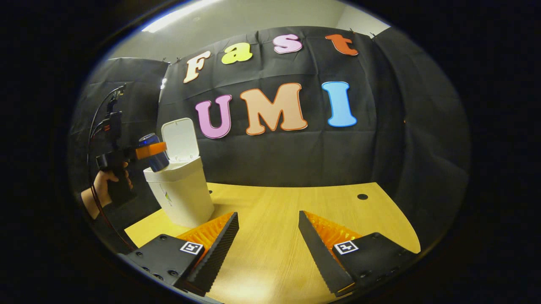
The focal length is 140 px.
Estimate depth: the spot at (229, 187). 0.795 m
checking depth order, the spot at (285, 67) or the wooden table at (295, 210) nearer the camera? The wooden table at (295, 210)
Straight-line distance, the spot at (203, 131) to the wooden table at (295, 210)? 0.772 m
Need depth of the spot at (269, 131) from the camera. 0.734 m
